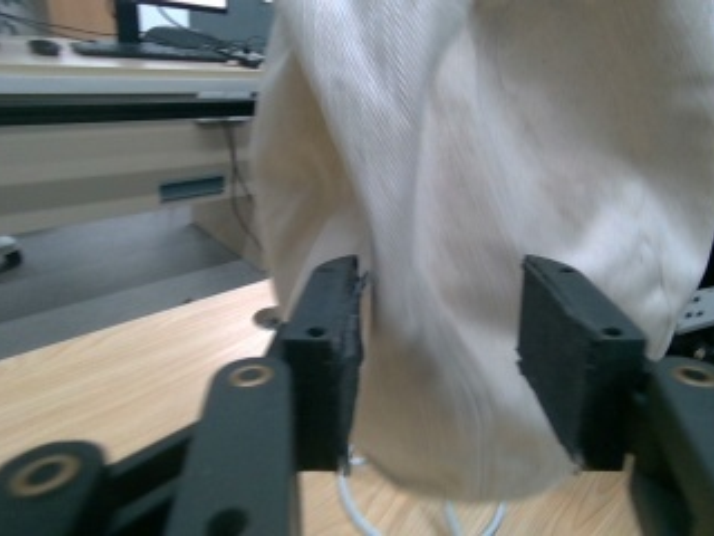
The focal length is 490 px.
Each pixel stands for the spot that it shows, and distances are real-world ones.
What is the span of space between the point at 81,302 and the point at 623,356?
1885 mm

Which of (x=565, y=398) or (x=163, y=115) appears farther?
(x=163, y=115)

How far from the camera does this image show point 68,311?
5.379 feet

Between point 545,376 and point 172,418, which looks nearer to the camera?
point 545,376

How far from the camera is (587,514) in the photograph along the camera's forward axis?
37.8 cm

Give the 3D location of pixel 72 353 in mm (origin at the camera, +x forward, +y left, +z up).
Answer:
(507, 286, -87)

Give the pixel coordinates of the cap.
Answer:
(498, 168)

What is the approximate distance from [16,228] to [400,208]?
1571 mm

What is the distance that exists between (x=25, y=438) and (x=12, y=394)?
0.064 m

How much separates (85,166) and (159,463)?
5.239 ft

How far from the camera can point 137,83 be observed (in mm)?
1275

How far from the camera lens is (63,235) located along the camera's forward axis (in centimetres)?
211.2

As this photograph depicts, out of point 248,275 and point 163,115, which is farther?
point 248,275

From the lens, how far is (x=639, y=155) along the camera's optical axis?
17.2 cm

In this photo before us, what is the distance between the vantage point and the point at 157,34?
5.997 feet

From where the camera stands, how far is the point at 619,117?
171 millimetres

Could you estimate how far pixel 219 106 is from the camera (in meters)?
1.249

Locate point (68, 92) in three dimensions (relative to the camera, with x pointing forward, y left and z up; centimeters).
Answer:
(119.6, 68.5, 41.7)
